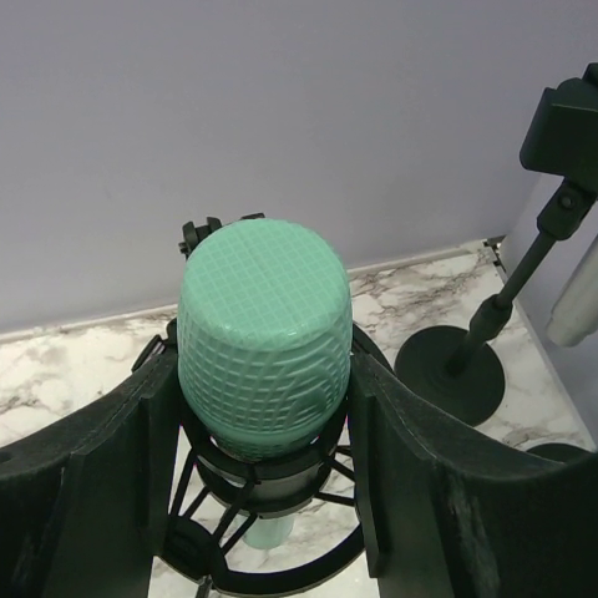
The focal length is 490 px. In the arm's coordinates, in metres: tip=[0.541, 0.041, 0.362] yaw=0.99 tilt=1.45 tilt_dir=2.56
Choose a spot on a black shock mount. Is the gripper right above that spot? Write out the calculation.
Black shock mount: pixel (259, 500)
Spot straight below the gripper: (266, 366)
Gap right in the image ≈ -0.002 m
Gap up in the image ≈ -0.035 m
Image right, in the arm's axes = (cos(yaw), sin(yaw)) = (cos(0.99), sin(0.99)) = (0.549, 0.836)
Image up, in the arm's axes = (-sin(yaw), cos(yaw)) = (-0.836, 0.549)
Move = gap right · image right + gap up · image up = -0.002 · (0.549, 0.836) + (-0.035) · (-0.836, 0.549) = (0.028, -0.021) m
New position = tip + move = (0.541, 0.041) + (0.028, -0.021) = (0.569, 0.020) m
Length of the move = √(0.028² + (-0.021)²) = 0.035 m
Lined up (within 0.02 m)? 0.035 ≥ 0.02, so no
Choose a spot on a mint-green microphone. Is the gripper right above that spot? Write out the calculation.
Mint-green microphone: pixel (264, 329)
Spot straight below the gripper: (266, 366)
Gap right in the image ≈ 0.003 m
Gap up in the image ≈ -0.019 m (as if seen from straight overhead; perspective puts the point's pixel above the landing spot)
Image right, in the arm's axes = (cos(yaw), sin(yaw)) = (cos(0.99), sin(0.99)) = (0.549, 0.836)
Image up, in the arm's axes = (-sin(yaw), cos(yaw)) = (-0.836, 0.549)
Move = gap right · image right + gap up · image up = 0.003 · (0.549, 0.836) + (-0.019) · (-0.836, 0.549) = (0.018, -0.008) m
New position = tip + move = (0.541, 0.041) + (0.018, -0.008) = (0.559, 0.033) m
Length of the move = √(0.018² + (-0.008)²) = 0.01970 m
Lined up (within 0.02 m)? 0.01970 < 0.02, so yes
